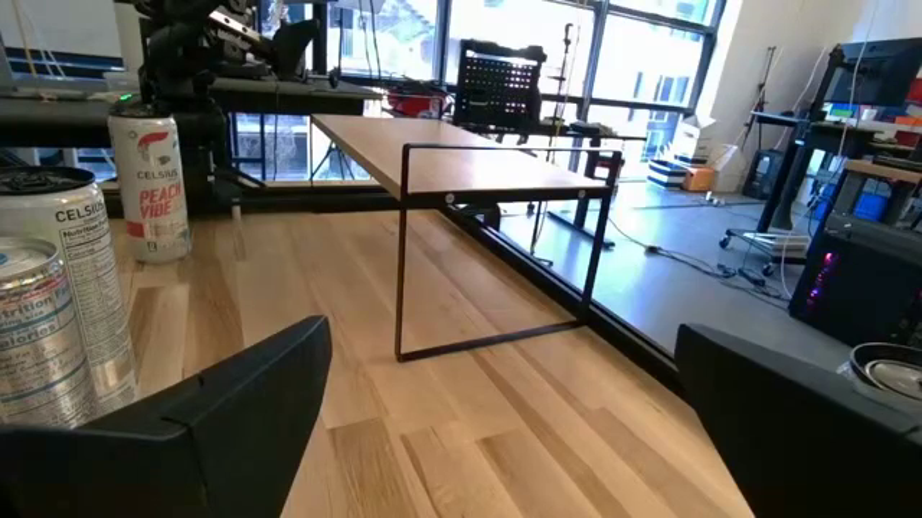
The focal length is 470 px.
Say how far the tool tip is from the can at <46, 380>. I need it in inches.
approx. 9 inches
